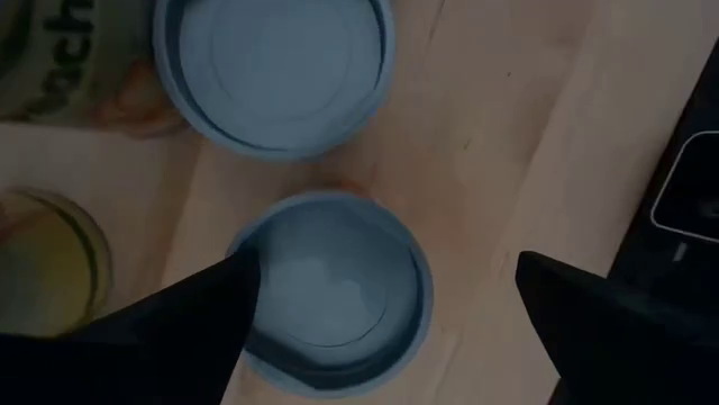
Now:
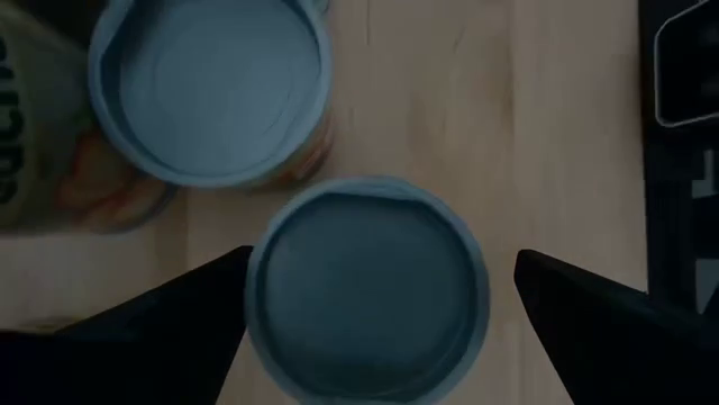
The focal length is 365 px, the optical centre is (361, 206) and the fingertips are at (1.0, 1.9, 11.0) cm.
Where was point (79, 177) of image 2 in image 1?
[119, 100]
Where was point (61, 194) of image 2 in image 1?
[100, 111]
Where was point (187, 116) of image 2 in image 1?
[234, 75]
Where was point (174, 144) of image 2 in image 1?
[214, 96]
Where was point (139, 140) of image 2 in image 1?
[186, 81]
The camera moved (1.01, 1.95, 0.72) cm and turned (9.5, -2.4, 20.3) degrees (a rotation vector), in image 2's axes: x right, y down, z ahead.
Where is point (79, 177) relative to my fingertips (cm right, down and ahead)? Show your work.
In image 1: (119, 100)
Lens distortion: small
With the camera's turn undone = (119, 100) rotated by (-9.5, 2.4, -20.3) degrees = (133, 247)
Disparity in y = 247 - 177 = 70 px
Pixels from centre = 247 - 206 = 41 px
Depth = (focal length * move down - pixels from centre * move ahead) / disparity = (365 * 1.95 - 41 * 0.72) / 70 = (711.75 - 29.52) / 70 = 682.23 / 70 = 9.7 cm
Right of the camera ~ -7.7 cm
Down from the camera ~ -0.8 cm
Offset = (right, down, depth) - fingertips = (-7.7, -0.8, 9.7) - (1.0, 1.9, 11.0) = (-8.7, -2.7, -1.3) cm
Between the fingers? no
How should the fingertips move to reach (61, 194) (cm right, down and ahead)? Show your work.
In image 1: (100, 111)
Lens distortion: small
With the camera's turn undone = (100, 111) rotated by (-9.5, 2.4, -20.3) degrees = (119, 263)
Disparity in y = 263 - 194 = 69 px
Pixels from centre = 263 - 206 = 57 px
Depth = (focal length * move down - pixels from centre * move ahead) / disparity = (365 * 1.95 - 57 * 0.72) / 69 = (711.75 - 41.04) / 69 = 670.71 / 69 = 9.7 cm
Right of the camera = (x - centre x) * depth / focal length = (61 - 361) * 9.7 / 365 = -8.0 cm
Down from the camera = (y - centre y) * depth / focal length = (194 - 206) * 9.7 / 365 = -0.3 cm
Offset = (right, down, depth) - fingertips = (-8.0, -0.3, 9.7) - (1.0, 1.9, 11.0) = (-9.0, -2.2, -1.3) cm
Between the fingers? no
